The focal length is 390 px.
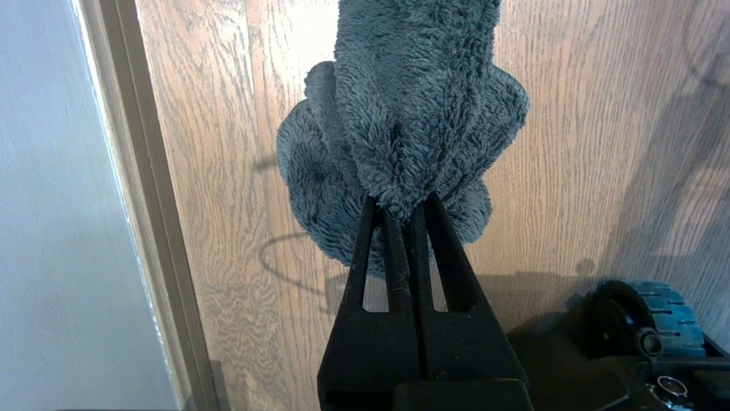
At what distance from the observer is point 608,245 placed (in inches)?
21.56

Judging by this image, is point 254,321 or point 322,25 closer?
point 322,25

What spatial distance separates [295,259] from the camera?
569 mm

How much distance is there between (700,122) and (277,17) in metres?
0.53

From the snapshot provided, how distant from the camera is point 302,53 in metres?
0.46

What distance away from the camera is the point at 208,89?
0.48m

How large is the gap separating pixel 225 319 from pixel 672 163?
673 mm

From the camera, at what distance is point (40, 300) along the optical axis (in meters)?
0.36

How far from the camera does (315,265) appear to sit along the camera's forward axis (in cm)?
57.2

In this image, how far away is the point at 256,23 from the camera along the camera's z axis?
0.45 metres

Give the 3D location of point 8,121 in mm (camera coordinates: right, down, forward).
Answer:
(-293, -69, 323)

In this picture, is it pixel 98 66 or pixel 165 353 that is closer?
pixel 98 66

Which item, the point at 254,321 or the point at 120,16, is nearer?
the point at 120,16

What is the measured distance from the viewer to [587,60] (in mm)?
454

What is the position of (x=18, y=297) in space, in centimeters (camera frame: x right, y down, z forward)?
(-30.3, 8.1, 34.1)

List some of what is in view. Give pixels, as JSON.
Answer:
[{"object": "dark grey microfibre cloth", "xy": [403, 112]}]

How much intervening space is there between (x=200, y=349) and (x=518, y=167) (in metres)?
0.56

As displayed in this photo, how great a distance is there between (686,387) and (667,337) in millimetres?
70
